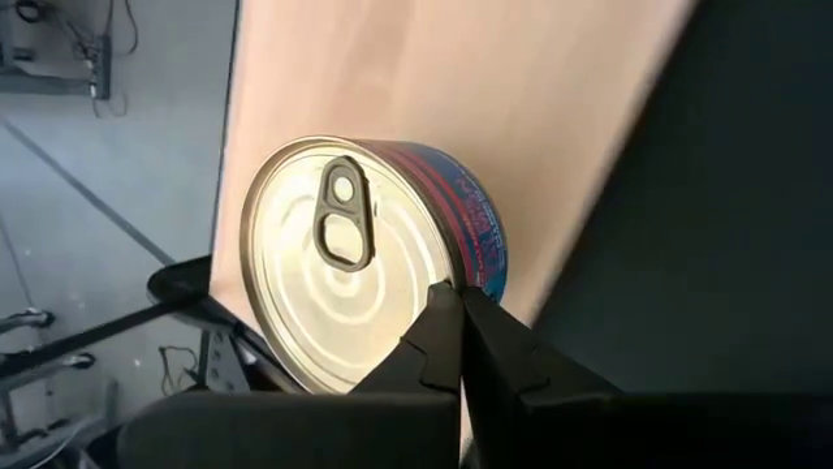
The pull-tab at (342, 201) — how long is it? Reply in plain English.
Somewhere around 3.2 cm.
